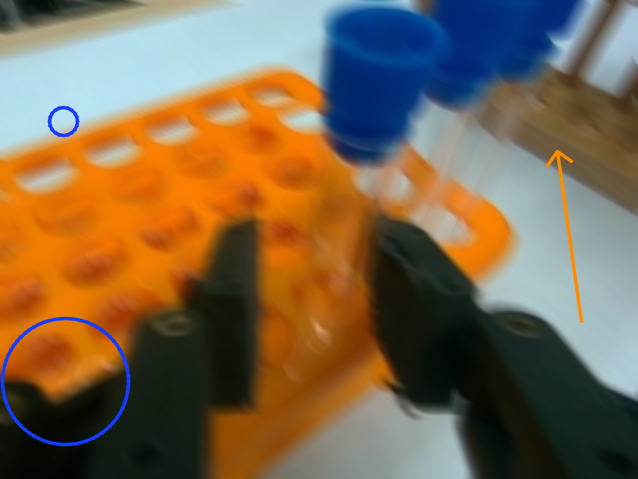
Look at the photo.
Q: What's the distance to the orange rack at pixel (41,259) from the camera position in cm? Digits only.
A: 11.2
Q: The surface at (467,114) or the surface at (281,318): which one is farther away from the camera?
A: surface at (281,318)
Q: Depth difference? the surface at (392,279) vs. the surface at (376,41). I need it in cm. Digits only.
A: 2.1
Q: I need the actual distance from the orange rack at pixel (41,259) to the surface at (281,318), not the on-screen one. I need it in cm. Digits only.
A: 6.8
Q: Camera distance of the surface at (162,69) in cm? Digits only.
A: 27.9
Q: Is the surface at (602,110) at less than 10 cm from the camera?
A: No.
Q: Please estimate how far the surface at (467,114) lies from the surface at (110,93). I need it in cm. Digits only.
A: 24.1
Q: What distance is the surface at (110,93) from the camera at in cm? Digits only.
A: 25.7
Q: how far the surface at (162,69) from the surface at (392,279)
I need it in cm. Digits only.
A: 25.7
